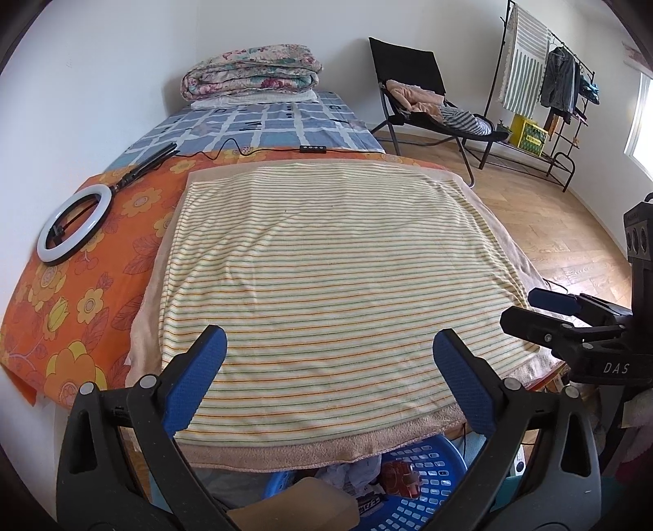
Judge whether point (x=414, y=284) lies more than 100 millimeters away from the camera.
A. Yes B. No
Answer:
A
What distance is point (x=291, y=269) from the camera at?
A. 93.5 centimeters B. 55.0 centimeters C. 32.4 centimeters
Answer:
C
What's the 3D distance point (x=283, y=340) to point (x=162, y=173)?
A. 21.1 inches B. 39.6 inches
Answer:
A
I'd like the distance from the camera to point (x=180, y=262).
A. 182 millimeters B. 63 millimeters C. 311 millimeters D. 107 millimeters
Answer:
C
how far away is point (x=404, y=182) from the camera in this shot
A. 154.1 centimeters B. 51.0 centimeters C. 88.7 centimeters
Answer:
B
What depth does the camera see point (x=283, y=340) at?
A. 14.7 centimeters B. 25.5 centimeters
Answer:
B
